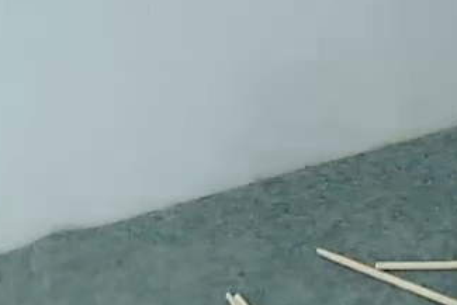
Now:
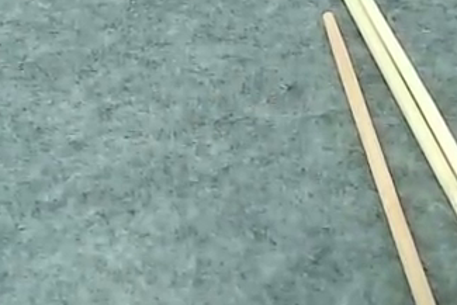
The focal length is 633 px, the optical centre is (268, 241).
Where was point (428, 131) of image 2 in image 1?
out of view
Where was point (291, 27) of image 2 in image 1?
out of view
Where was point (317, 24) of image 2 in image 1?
out of view
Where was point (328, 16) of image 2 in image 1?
out of view
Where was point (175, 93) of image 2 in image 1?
out of view
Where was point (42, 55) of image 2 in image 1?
out of view
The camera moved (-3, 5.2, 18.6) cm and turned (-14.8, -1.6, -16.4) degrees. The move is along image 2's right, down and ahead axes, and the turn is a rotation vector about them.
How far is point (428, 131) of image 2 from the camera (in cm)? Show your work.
Same point in image 1: out of view, so can't triangulate
Depth ~ 23.2 cm
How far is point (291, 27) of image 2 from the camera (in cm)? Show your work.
Same point in image 1: out of view, so can't triangulate
Depth ~ 26.2 cm
